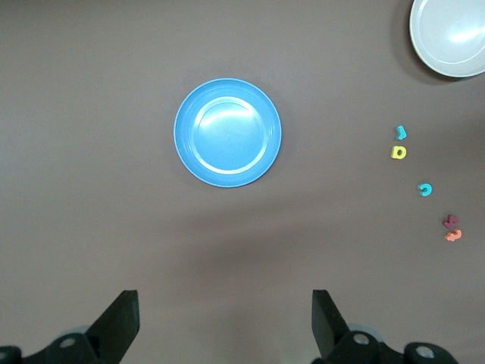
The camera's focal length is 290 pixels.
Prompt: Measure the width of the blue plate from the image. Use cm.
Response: ~19.8 centimetres

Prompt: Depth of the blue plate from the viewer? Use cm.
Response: ~55.5 centimetres

